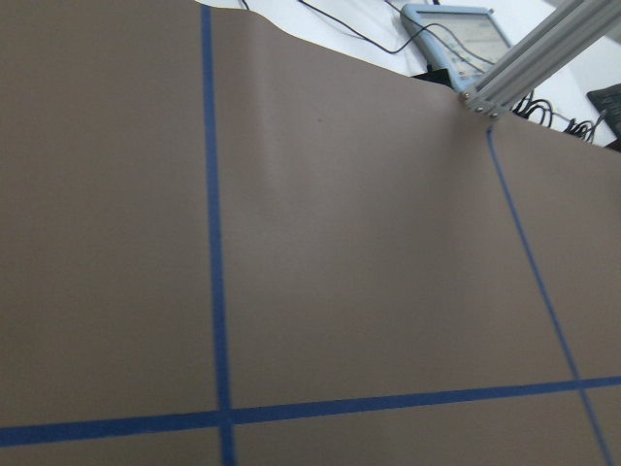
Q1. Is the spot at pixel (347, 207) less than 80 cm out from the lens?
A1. yes

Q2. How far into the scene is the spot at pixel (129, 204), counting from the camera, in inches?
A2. 13.3 in

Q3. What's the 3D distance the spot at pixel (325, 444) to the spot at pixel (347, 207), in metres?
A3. 0.214 m

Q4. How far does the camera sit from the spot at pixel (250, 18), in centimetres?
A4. 48.6 cm

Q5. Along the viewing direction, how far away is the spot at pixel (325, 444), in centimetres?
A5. 32.9 cm

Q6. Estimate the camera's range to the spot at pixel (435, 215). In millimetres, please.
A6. 501 mm

